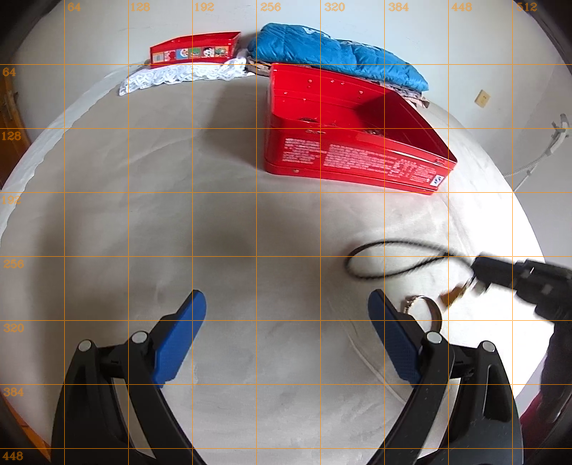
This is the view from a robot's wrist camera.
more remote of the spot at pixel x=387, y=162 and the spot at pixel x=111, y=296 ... The spot at pixel x=387, y=162.
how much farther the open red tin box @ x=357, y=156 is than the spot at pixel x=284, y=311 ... 2.2 in.
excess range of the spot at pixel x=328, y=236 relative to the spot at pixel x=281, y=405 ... 3.1 in.
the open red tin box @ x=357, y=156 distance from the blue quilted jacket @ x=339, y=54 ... 15.0 in.
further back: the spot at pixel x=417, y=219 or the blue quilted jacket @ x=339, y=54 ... The blue quilted jacket @ x=339, y=54.
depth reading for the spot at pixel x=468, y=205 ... 11.1 in.
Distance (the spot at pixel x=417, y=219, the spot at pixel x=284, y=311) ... 7.6 in.
